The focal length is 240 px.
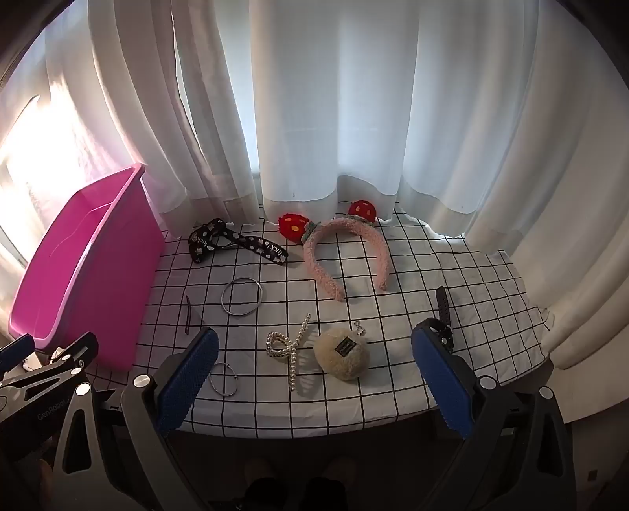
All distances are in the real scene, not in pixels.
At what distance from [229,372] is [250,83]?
16.92 inches

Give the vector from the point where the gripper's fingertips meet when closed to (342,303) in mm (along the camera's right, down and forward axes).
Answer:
(40, 19, 245)

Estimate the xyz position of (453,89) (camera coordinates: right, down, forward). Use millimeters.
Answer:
(212, -275, 253)

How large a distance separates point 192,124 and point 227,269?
25.8cm

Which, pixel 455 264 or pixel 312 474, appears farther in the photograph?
pixel 312 474

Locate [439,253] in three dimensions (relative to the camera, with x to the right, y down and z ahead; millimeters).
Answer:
(243, -28, 432)

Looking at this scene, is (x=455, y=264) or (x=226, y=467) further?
(x=226, y=467)

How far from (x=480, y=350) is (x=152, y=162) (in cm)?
64.7

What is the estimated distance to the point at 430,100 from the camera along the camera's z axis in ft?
0.94

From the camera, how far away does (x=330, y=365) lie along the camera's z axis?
11.28 inches

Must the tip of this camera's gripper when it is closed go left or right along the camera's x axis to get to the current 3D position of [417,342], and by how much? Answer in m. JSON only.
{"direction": "right", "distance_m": 0.047}

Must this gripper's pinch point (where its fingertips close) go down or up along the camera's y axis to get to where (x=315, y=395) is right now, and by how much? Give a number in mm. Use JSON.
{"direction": "down", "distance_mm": 133}

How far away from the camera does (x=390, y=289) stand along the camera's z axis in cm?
38.7

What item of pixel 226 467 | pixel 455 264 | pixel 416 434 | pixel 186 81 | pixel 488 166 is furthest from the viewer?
pixel 416 434

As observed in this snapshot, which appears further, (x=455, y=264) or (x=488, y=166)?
(x=455, y=264)

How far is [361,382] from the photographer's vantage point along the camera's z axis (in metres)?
0.30

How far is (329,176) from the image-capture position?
1.301ft

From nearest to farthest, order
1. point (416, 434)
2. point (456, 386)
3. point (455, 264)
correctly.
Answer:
1. point (456, 386)
2. point (455, 264)
3. point (416, 434)

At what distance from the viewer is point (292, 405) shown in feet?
0.92

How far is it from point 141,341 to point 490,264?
685mm

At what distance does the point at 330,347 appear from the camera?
11.56 inches

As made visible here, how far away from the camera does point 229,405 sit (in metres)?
0.28

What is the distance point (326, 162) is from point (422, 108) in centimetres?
19.2

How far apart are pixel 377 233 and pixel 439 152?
19.2 cm

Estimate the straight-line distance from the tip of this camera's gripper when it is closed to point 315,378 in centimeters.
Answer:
20.9

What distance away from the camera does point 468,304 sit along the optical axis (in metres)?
0.36

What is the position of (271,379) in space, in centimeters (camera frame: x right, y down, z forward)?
(-6.1, 15.3, 30.4)
